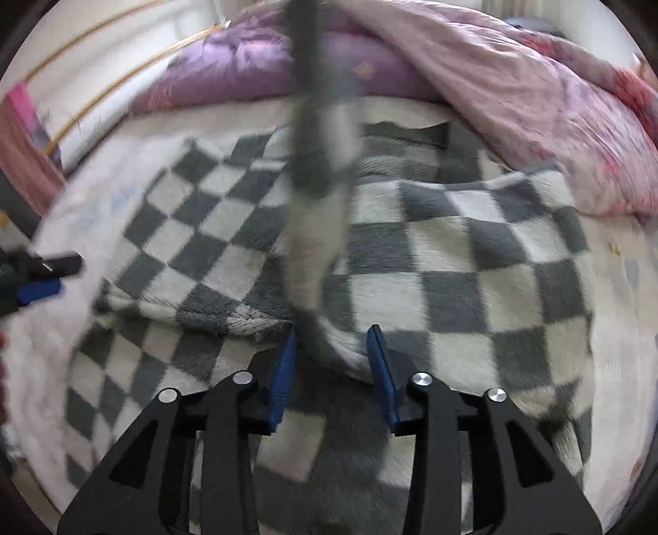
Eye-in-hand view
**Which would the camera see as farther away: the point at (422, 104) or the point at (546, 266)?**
the point at (422, 104)

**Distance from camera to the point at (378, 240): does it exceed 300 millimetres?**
no

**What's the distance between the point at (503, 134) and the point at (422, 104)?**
162 millimetres

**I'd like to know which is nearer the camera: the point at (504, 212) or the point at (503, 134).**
the point at (504, 212)

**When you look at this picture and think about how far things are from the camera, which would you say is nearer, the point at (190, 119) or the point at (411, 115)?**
the point at (411, 115)

